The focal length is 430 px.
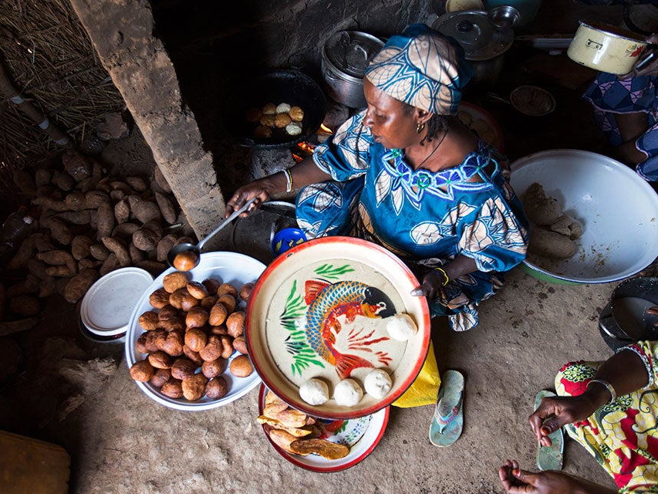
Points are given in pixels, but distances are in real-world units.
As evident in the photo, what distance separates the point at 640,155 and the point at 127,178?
3657 mm

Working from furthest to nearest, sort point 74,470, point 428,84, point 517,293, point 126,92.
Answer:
point 517,293 → point 74,470 → point 126,92 → point 428,84

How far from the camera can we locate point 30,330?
2642 mm

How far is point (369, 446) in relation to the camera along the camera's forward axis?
7.36ft

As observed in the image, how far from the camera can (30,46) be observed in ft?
8.60

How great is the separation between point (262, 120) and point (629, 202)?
245 cm

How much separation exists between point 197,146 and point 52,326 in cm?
153

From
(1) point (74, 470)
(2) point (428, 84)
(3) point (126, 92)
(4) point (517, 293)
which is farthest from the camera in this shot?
(4) point (517, 293)

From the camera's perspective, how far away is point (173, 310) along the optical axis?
2359 mm

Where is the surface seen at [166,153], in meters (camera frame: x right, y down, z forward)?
(-0.77, -0.45, 2.07)

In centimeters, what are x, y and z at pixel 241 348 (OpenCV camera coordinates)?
(-46, 53, 227)

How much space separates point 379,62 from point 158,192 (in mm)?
2056

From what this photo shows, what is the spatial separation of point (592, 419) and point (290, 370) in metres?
1.39

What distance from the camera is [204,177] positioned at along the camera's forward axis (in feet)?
7.65

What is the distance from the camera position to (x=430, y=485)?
230 centimetres

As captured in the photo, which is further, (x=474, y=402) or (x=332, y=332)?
(x=474, y=402)

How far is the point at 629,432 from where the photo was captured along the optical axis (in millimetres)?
1837

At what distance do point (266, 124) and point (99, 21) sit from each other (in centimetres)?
152

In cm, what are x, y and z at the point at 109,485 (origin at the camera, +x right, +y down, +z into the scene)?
(-113, 122, 224)

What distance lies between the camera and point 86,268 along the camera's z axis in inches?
107

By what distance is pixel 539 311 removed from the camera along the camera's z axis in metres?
2.81

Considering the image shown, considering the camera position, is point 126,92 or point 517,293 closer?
point 126,92

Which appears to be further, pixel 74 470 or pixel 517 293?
pixel 517 293
